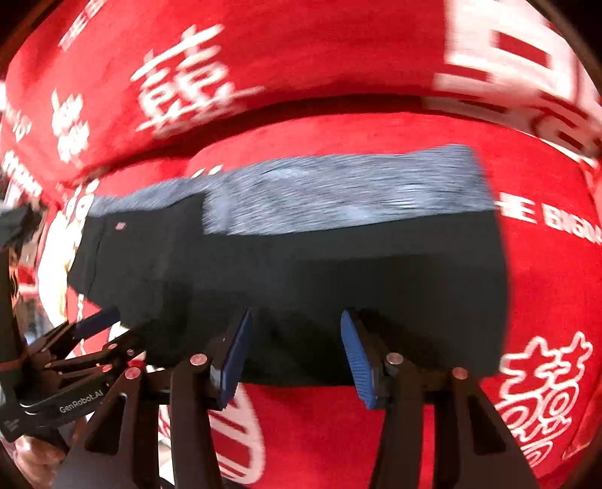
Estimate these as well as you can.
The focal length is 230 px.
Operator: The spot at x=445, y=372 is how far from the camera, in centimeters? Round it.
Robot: 7cm.
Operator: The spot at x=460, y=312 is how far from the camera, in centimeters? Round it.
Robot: 12cm.
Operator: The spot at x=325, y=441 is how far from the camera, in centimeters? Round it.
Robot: 13cm.
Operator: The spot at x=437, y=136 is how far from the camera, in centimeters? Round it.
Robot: 17cm.
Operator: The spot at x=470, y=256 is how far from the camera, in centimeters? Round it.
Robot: 13cm.
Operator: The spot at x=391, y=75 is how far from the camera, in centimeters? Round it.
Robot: 14cm.
